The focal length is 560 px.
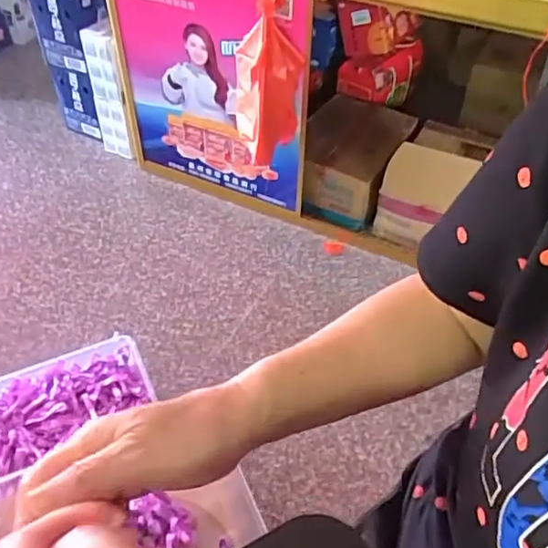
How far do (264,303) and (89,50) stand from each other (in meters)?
1.02

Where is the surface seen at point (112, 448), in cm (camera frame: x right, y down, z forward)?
(-8.3, 9.0, 29.6)

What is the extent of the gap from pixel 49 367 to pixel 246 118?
2.479 ft

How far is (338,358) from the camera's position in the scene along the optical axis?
14.92 inches

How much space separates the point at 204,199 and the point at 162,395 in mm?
689

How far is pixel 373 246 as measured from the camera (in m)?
1.59

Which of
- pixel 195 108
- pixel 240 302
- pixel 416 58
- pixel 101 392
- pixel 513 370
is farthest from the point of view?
pixel 416 58

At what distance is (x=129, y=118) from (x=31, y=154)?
415 mm

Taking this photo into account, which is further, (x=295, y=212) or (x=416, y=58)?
(x=416, y=58)

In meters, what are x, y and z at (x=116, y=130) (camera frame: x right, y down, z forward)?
(-0.540, -0.492, 1.911)

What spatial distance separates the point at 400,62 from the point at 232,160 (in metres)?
0.81

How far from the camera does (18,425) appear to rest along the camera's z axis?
1.05m

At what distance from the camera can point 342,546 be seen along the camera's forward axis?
319mm

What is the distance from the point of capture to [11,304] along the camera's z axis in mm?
1462

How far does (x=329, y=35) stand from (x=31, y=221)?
115.2 centimetres

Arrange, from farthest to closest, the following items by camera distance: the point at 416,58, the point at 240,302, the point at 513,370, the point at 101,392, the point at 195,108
1. the point at 416,58
2. the point at 195,108
3. the point at 240,302
4. the point at 101,392
5. the point at 513,370

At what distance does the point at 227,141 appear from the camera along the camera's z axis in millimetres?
1581

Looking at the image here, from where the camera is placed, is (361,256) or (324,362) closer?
(324,362)

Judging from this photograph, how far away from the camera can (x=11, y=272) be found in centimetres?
154.4

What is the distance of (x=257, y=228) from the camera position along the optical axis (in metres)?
1.65

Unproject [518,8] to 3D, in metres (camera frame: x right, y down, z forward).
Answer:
(0.454, -0.494, 1.024)

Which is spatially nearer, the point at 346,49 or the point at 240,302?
the point at 240,302

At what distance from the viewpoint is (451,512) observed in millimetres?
377
